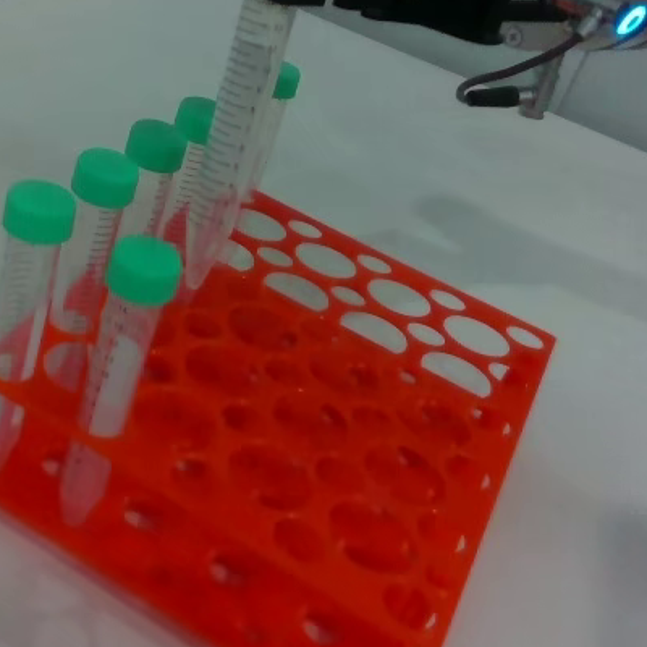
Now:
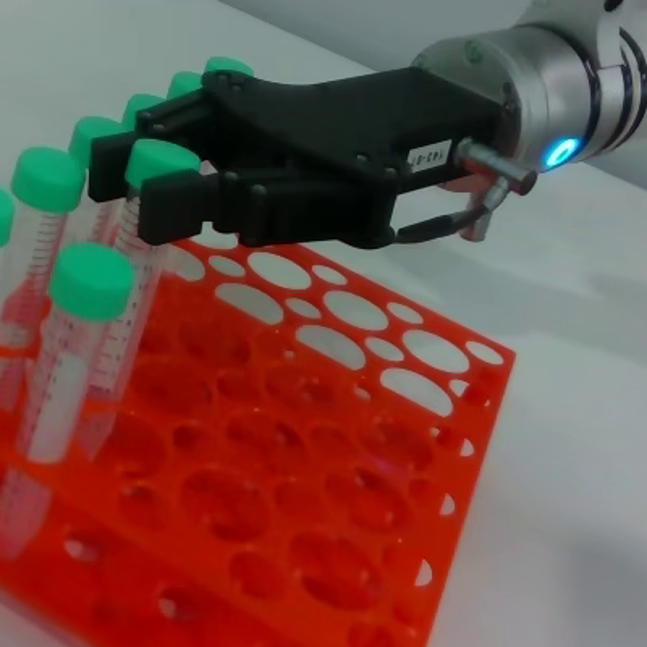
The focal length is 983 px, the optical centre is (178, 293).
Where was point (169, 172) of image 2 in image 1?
moved
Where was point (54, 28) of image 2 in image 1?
[106, 28]
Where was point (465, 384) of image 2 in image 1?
[505, 367]
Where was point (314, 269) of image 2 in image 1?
[359, 258]
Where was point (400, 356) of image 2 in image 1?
[441, 341]
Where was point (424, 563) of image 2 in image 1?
[461, 536]
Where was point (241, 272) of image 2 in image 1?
[289, 262]
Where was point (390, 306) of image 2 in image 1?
[433, 293]
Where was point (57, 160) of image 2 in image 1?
[113, 160]
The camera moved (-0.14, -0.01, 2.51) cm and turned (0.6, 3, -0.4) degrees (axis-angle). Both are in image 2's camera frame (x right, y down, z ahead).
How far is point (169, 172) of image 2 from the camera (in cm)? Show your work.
Match in image 1: it moved, so can't triangulate
Depth ≈ 27.7 cm
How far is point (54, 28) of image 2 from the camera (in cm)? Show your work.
Match in image 1: (106, 28)
Lens distortion: small
Without the rotation = (106, 28) rotated by (-0.6, -3, 0.4) degrees = (56, 37)
Shift in y = 37 - 28 = 9 px, too small to triangulate
Depth ≈ 71.5 cm
